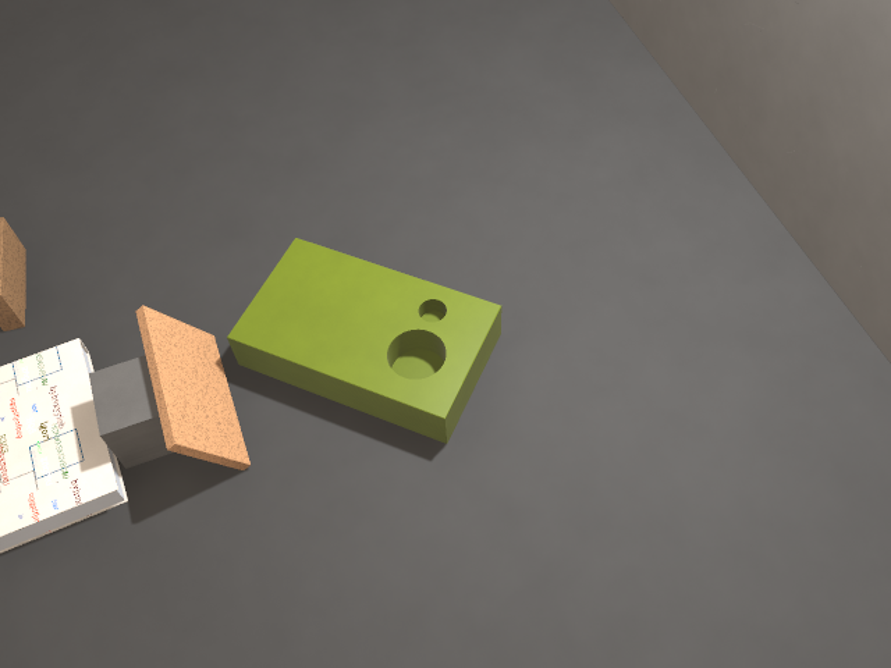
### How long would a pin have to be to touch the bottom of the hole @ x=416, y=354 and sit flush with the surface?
3.0 cm

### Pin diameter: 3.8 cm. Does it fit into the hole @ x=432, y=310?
no

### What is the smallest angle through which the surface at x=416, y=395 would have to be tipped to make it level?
0 degrees

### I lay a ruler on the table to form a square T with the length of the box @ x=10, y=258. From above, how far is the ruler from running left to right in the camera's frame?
11 degrees

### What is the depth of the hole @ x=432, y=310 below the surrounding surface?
1.7 cm

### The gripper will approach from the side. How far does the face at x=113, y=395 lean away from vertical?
90 degrees

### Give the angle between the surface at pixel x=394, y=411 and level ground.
90 degrees

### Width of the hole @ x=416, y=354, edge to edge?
4.8 cm

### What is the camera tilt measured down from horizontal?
56 degrees

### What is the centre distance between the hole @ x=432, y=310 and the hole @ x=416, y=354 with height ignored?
4.4 cm

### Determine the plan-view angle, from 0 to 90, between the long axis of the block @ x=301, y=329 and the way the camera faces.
63 degrees

